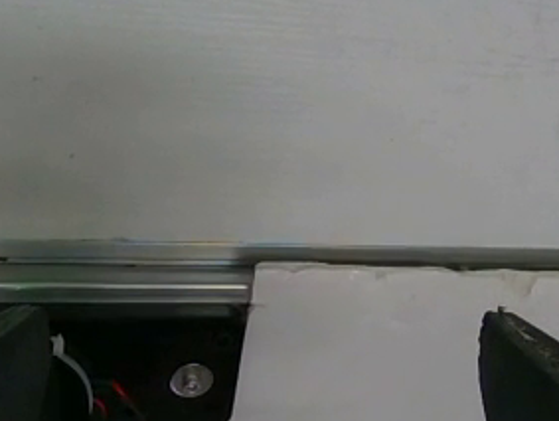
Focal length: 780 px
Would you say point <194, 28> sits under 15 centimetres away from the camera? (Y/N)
N
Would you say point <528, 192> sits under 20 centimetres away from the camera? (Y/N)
N
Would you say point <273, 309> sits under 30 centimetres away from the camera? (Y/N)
N
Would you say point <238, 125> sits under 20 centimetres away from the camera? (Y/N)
N
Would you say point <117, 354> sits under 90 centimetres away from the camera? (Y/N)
Y
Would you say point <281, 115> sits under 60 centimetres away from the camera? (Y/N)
Y
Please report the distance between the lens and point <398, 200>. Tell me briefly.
From the lens, point <398, 200> is about 34.5 centimetres away.
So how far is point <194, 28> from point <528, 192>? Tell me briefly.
The actual distance between point <194, 28> and point <528, 192> is close to 17.3 centimetres.
